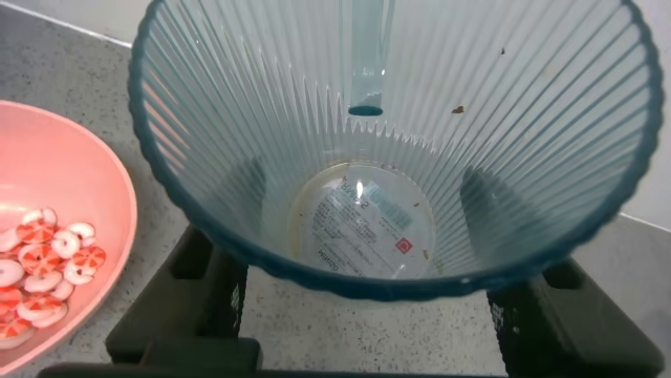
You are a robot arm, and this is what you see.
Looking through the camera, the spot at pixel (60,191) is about 21.6 cm away.
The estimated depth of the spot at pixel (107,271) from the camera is 20.4 cm.
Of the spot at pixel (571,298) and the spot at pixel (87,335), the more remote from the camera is the spot at pixel (87,335).
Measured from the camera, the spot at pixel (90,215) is 22.0 cm away.
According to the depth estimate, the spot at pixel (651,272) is 51.2 cm from the camera.
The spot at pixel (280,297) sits 26.3 cm from the camera.
